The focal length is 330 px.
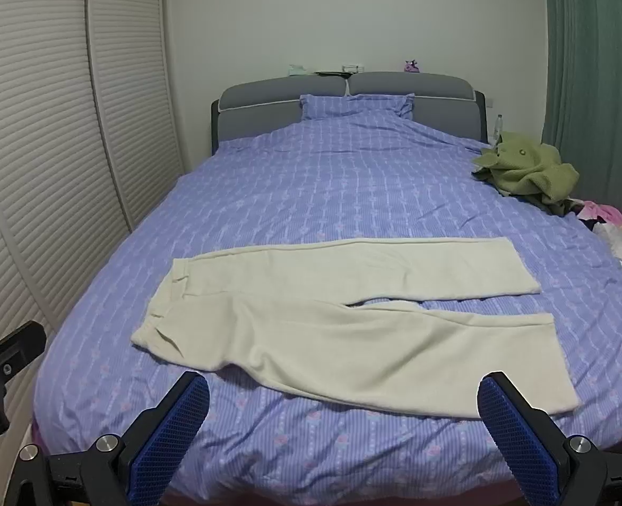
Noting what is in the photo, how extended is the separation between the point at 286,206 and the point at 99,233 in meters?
1.227

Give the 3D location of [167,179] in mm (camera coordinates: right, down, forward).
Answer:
(-1117, -582, 2318)

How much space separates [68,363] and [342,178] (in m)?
1.118

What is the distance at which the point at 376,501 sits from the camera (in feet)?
1.465

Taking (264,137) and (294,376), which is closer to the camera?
(294,376)

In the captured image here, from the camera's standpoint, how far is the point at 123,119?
171.0cm

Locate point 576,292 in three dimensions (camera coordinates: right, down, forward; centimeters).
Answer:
(65.4, 8.7, 60.5)

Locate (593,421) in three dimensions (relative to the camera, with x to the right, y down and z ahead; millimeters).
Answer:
(515, 303, 365)

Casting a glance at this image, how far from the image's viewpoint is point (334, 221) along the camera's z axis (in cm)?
96.6

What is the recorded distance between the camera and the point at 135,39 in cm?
164.1

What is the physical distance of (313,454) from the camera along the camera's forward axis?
44.5 centimetres

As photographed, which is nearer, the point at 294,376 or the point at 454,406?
the point at 454,406

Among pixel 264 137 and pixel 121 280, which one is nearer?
pixel 121 280

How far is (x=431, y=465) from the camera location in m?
0.403

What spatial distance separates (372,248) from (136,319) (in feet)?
2.040

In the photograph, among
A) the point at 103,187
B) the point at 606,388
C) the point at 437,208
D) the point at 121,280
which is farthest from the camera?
the point at 103,187

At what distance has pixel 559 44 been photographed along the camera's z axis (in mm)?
1408

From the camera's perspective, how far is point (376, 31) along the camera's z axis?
6.289 ft

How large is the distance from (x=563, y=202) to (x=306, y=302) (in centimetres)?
103.0

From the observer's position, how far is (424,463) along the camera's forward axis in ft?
1.331

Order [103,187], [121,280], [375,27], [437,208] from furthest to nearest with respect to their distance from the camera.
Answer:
[375,27], [103,187], [437,208], [121,280]

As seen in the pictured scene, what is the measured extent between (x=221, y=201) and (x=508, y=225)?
101.2 cm

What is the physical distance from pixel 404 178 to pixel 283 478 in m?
1.114
